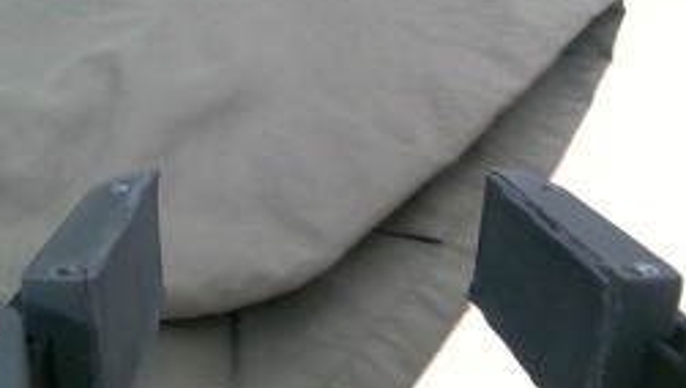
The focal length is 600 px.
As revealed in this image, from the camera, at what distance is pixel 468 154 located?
200 mm

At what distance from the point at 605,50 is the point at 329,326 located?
0.141 metres

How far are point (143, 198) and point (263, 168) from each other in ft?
0.327

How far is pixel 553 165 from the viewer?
0.196 meters

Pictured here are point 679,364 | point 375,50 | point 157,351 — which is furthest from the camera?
point 375,50

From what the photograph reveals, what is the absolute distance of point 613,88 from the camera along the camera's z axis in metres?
0.213

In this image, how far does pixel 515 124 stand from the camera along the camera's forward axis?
0.206 meters

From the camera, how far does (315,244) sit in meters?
0.170

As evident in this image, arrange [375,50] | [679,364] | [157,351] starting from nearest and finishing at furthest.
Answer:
[679,364] < [157,351] < [375,50]

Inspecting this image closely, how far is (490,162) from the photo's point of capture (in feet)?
0.653

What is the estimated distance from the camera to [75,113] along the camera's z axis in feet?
0.652

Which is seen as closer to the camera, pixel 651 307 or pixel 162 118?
pixel 651 307

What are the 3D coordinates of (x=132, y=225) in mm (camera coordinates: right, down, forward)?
(-30, 4, 82)

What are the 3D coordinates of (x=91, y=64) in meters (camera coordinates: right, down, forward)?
(-0.093, -0.048, 0.210)

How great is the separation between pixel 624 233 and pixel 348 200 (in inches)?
4.12

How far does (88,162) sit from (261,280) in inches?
3.02

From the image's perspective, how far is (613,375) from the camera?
2.95 inches

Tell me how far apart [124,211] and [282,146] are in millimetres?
114

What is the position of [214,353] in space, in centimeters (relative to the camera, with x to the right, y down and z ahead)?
(-3.5, 4.3, 15.9)

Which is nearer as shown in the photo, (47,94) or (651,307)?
(651,307)

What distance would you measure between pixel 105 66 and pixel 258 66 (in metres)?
0.057

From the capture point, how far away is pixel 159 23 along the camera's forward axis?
0.739ft
